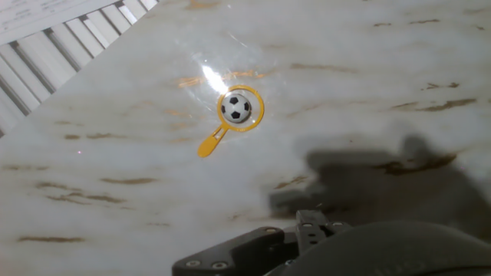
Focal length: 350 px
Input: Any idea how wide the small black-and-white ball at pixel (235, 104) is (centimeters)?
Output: 3.6cm
